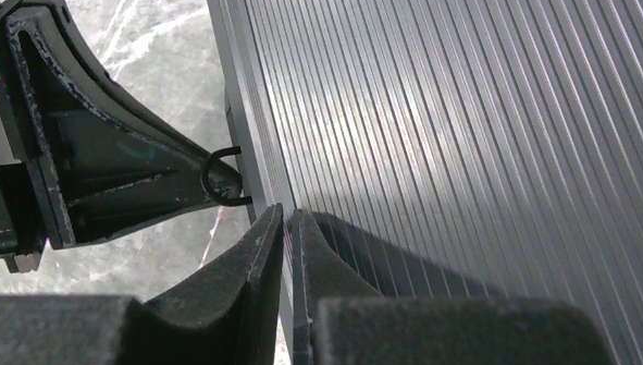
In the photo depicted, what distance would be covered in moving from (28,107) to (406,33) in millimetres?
138

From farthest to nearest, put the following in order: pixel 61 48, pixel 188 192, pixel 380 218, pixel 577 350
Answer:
pixel 188 192 > pixel 61 48 > pixel 380 218 > pixel 577 350

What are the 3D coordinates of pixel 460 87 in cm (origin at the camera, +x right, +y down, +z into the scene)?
(3.9, -2.7, 13.4)

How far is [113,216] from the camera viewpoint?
0.21 metres

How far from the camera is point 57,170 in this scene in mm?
184

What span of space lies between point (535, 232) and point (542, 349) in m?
0.10

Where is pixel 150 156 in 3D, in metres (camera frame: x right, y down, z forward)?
(-0.076, -0.012, 0.206)

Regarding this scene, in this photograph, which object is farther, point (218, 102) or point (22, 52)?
point (218, 102)

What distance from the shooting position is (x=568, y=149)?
0.12 m

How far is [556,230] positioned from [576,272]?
0.46 inches

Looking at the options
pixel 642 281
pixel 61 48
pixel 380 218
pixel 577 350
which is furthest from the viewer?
pixel 61 48

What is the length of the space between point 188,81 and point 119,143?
0.390 ft

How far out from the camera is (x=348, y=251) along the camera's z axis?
0.15 metres

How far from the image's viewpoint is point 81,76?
0.18 metres

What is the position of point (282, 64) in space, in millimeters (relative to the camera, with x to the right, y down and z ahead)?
(-13, -40, 158)

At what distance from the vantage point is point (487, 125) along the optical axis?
13.1 cm

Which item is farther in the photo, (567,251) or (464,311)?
(567,251)

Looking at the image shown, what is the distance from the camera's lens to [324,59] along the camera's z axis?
15.2cm

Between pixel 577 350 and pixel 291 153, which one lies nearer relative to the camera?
pixel 577 350

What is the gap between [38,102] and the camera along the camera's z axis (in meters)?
0.17

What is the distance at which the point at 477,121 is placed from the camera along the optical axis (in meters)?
0.13

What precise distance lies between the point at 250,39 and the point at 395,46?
53mm

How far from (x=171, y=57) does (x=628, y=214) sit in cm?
27.9
